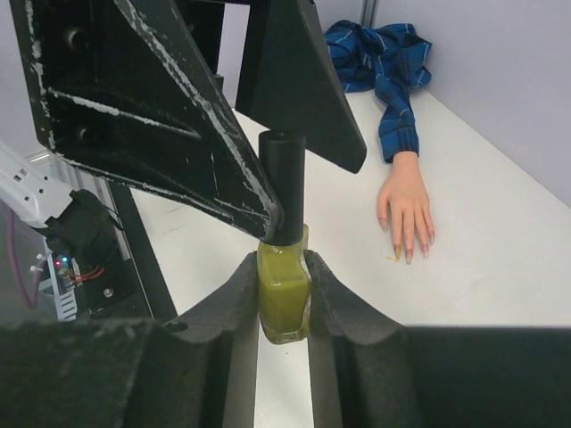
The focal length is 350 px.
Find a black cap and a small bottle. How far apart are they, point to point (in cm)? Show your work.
Black cap: pixel (282, 147), depth: about 10.0 cm
Small bottle: pixel (284, 280), depth: about 10.7 cm
Offset in the image plane: about 3.9 cm
Depth offset = 10.7 - 10.0 = 0.7 cm
Straight-line distance = sqrt(offset in the image plane^2 + depth offset^2) = sqrt(3.9^2 + 0.7^2) = 4.0 cm
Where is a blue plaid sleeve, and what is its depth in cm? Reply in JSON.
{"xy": [384, 60], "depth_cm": 77.5}
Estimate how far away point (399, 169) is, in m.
0.641
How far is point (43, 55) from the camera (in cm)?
9.9
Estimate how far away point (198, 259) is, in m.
0.591
